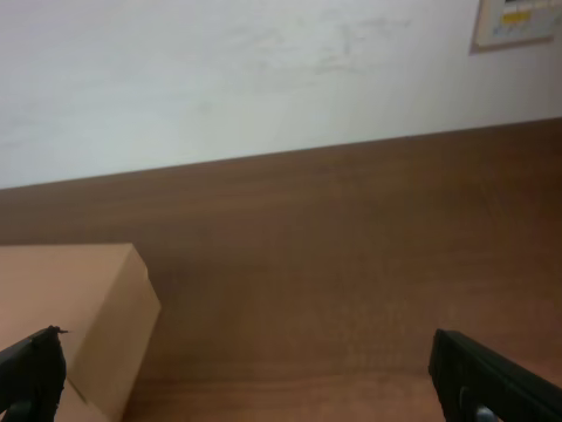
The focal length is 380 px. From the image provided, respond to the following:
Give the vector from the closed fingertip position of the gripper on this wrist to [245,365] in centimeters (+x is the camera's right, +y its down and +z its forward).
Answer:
(-2.7, 11.3, 26.9)

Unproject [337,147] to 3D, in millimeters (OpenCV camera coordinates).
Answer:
(97, -111, 671)

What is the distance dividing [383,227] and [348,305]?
0.438ft

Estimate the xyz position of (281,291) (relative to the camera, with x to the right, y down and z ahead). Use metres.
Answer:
(0.000, 0.090, 0.431)

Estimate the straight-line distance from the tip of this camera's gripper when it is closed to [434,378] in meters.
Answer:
0.05

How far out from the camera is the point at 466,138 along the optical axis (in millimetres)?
655

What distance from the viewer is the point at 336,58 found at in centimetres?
58.0

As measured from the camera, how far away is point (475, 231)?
482 millimetres

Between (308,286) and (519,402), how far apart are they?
368mm

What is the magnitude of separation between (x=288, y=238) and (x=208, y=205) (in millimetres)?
145

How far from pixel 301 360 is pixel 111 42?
1.624ft

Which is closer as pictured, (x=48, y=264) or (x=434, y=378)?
(x=434, y=378)

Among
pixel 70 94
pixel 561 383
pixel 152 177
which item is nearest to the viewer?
pixel 561 383

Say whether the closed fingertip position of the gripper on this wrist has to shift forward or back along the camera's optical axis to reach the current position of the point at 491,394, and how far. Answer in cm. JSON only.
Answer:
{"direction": "back", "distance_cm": 1.8}

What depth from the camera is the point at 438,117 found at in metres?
0.66

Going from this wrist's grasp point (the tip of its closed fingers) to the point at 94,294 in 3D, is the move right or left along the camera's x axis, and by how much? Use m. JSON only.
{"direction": "left", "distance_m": 0.151}

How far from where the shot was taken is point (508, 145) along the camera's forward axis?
628 mm

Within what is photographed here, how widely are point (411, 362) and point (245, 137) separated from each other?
434mm

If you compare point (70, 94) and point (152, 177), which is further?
point (152, 177)

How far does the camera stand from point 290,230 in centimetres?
50.9

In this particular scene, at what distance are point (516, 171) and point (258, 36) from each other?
42.2 cm

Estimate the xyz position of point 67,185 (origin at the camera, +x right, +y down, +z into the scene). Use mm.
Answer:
(-380, -45, 645)

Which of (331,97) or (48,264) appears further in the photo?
(331,97)

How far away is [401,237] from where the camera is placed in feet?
1.59

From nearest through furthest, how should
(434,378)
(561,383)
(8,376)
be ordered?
1. (8,376)
2. (434,378)
3. (561,383)

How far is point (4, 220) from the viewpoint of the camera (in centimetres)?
57.7

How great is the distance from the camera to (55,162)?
63.7cm
